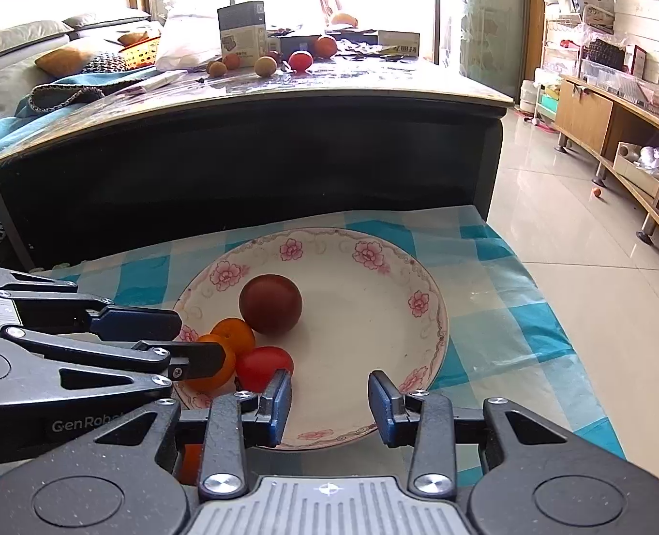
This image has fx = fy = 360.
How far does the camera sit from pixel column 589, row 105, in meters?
About 1.08 m

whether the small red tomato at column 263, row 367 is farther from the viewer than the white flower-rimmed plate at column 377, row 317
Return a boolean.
False

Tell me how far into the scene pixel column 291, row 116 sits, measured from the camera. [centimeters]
About 28 cm

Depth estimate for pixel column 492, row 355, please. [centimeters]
About 22 cm

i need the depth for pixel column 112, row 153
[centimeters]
About 30 cm

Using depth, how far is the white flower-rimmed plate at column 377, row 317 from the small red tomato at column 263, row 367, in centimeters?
About 9 cm

